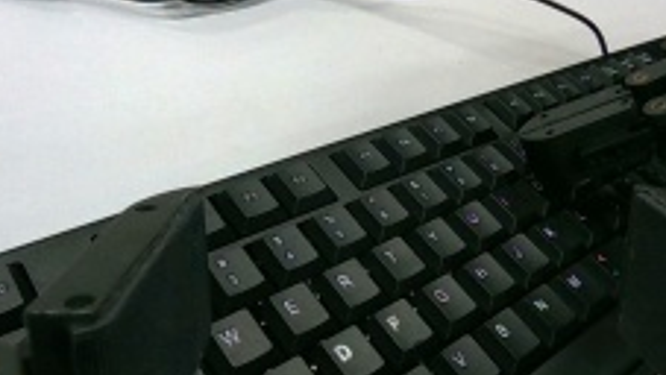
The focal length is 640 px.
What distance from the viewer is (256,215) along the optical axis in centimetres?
19.7

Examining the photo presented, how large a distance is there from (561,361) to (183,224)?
139 millimetres

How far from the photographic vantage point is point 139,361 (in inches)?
3.00

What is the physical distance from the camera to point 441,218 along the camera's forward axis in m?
0.214

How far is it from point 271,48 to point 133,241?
0.235m

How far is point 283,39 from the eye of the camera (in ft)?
1.030

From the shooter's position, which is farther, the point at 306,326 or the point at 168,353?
the point at 306,326

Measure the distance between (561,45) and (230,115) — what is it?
0.716 feet

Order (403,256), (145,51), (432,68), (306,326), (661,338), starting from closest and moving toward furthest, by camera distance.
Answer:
(661,338) → (306,326) → (403,256) → (145,51) → (432,68)

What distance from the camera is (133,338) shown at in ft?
0.245

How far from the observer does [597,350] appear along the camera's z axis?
193 millimetres

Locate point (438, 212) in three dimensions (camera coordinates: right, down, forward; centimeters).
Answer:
(3.7, 0.9, 22.0)

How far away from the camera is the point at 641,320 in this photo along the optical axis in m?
0.100

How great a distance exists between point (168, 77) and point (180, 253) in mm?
198

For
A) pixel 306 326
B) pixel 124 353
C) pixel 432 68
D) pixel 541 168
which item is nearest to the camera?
pixel 124 353

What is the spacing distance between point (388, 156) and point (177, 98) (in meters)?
0.093

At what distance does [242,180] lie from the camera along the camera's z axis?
0.209 meters

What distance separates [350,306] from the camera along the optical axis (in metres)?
0.181

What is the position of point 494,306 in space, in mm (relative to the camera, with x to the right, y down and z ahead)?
(51, 37, 197)

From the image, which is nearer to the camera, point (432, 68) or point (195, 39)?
point (195, 39)

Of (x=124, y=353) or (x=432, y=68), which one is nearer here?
(x=124, y=353)

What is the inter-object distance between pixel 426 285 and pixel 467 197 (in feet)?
0.161

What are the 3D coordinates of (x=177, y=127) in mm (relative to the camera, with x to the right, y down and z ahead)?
(-60, -24, 253)
